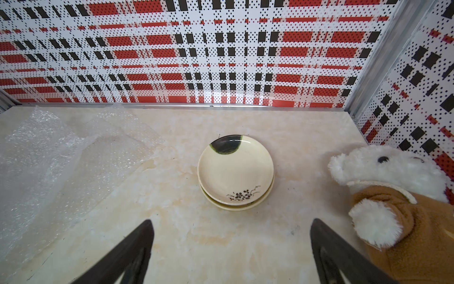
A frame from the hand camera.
**need width of the dinner plates at pixel (235, 171)
(Unit: centimeters) A rough figure will do.**
15 cm

**Tell me how far into the scene the teddy bear at pixel (392, 176) sits, measured from the camera. (Unit: centimeters) A rough figure will do.**
22 cm

**Could you estimate how far the dinner plates at pixel (235, 171) is from the camera (centimeters)? A rough figure will do.**
34 cm

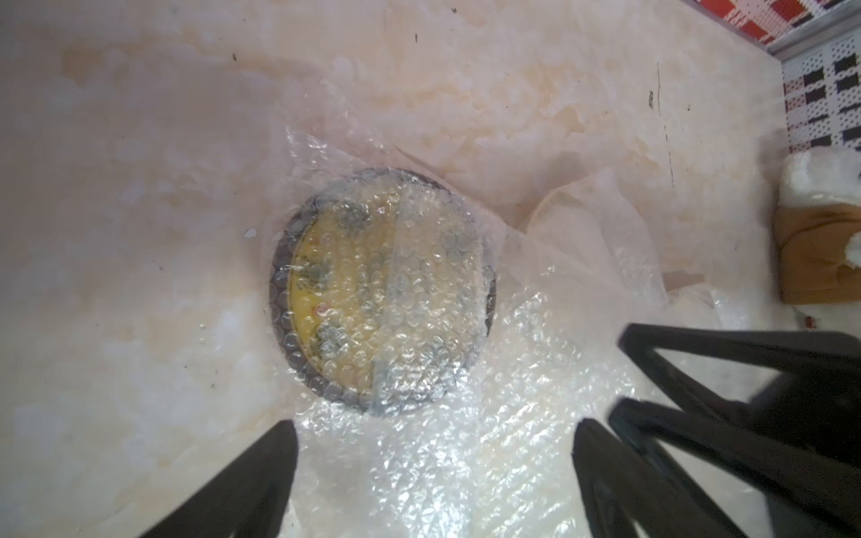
**need width of the round yellow dark-rimmed ceramic plate at pixel (335, 279)
(Unit: centimeters) A rough figure will do.**
16 cm

**Tell me how far into the scene the round yellow dark-rimmed ceramic plate at pixel (335, 279) sits, measured from the camera. (Unit: centimeters) A rough figure will do.**
20 cm

